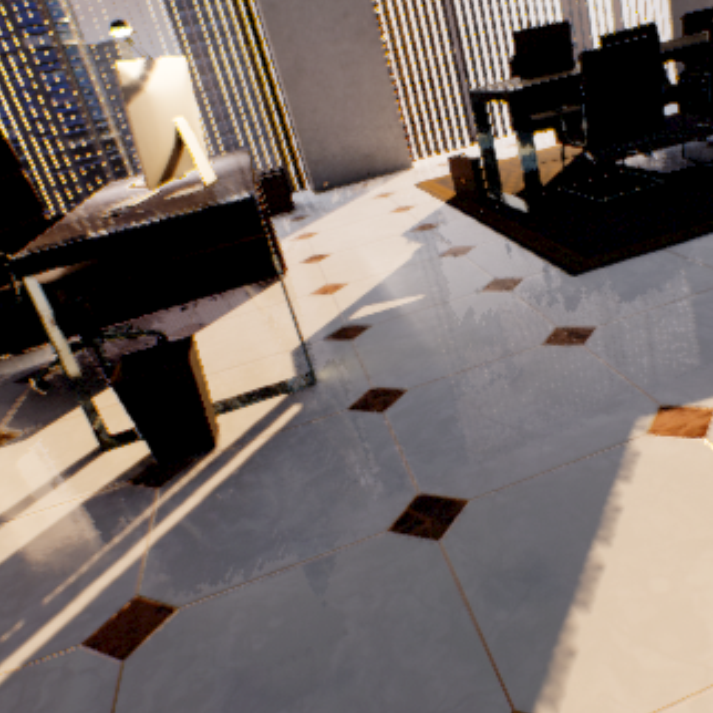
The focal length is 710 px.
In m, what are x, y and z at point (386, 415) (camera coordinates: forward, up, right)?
(2.41, -0.19, 0.12)

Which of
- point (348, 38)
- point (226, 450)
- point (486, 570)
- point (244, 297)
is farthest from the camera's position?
point (348, 38)

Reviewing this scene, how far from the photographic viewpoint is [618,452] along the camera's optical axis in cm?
183

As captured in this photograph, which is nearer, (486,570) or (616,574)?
(616,574)

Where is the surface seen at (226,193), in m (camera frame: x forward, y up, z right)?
(2.73, 0.61, -0.46)

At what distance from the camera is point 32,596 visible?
2064 mm

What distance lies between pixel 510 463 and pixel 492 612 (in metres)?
0.54

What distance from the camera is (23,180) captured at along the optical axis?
3.74m

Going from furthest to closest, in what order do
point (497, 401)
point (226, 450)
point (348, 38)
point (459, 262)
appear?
point (348, 38), point (459, 262), point (226, 450), point (497, 401)

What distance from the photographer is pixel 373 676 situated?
1434mm

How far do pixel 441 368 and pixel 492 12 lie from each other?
65.4 meters

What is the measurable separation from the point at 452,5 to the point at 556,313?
6407 cm

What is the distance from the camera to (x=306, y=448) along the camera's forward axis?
236 cm

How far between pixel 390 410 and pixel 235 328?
1.51 metres

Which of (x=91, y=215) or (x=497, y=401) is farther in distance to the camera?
(x=91, y=215)

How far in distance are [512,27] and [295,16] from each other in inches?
2419

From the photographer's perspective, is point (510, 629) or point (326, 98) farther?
point (326, 98)

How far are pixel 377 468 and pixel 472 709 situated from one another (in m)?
0.90

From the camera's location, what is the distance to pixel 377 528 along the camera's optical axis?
6.11 ft

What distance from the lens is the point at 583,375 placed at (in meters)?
2.26

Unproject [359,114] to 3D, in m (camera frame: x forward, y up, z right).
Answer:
(6.74, 2.32, 0.07)

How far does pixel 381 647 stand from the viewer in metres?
1.49

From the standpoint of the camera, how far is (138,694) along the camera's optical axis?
5.27 feet
